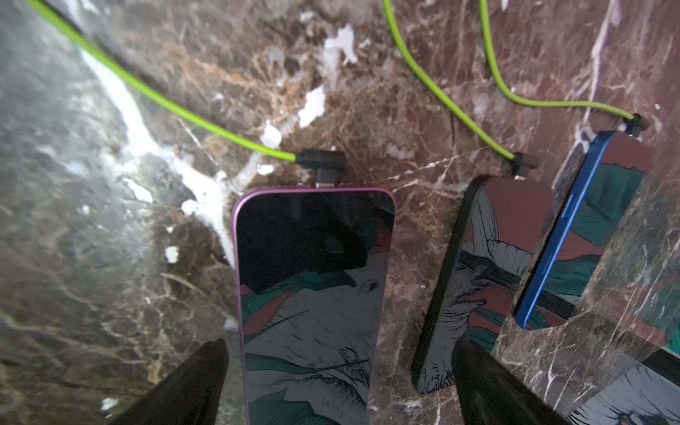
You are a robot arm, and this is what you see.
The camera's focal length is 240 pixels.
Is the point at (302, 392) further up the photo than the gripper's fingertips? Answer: No.
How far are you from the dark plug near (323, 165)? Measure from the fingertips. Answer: Something like 7.1 centimetres.
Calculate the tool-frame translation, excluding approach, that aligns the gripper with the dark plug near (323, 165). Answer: Go 0.6 centimetres to the left and 6.3 centimetres up.
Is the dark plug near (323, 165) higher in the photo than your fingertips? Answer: Yes.
